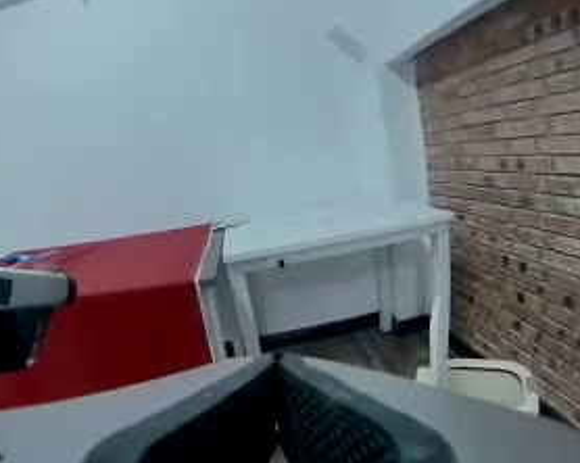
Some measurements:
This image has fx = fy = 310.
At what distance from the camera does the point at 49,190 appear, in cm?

~134.2 cm

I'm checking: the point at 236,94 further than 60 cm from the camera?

Yes

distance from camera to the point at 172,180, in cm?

~143.5 cm

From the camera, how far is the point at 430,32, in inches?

~39.1 in

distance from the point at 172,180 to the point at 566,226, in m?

~1.558 m

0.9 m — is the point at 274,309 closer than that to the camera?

No

